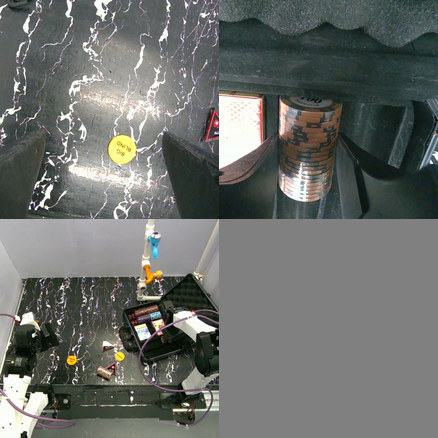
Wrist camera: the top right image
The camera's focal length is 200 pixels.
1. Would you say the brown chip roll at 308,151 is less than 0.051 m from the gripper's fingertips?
yes
